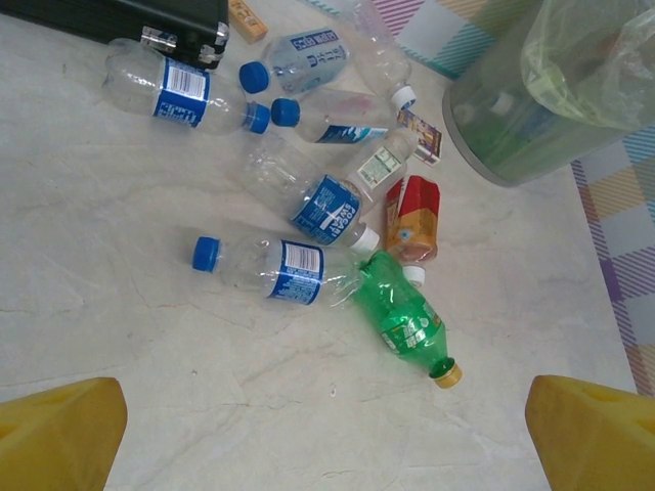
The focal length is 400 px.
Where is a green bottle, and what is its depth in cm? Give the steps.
Position in the image: (403, 317)
Edge pixels: (362, 263), (454, 384)
Size in the image = √((454 - 362)² + (384 - 263)²) = 152 px
Actual size ≈ 15.9 cm
Depth = focal length × actual size / size in the image = 400 × 15.9 / 152 = 41.8 cm
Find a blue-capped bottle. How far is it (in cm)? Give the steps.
Position in the image: (148, 84)
Edge pixels: (174, 120), (195, 68)
Size in the image = √((195 - 174)² + (120 - 68)²) = 56 px
Actual size ≈ 5.1 cm
Depth = focal length × actual size / size in the image = 400 × 5.1 / 56 = 36.4 cm
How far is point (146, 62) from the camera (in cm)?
35.2
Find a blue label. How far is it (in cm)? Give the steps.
Position in the image: (299, 281)
Edge pixels: (293, 301), (304, 244)
Size in the image = √((304 - 293)² + (301 - 244)²) = 58 px
Actual size ≈ 5.2 cm
Depth = focal length × actual size / size in the image = 400 × 5.2 / 58 = 35.9 cm
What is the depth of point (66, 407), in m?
0.074
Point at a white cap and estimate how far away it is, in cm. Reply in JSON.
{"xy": [403, 99], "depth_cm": 55.8}
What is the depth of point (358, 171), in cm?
43.2
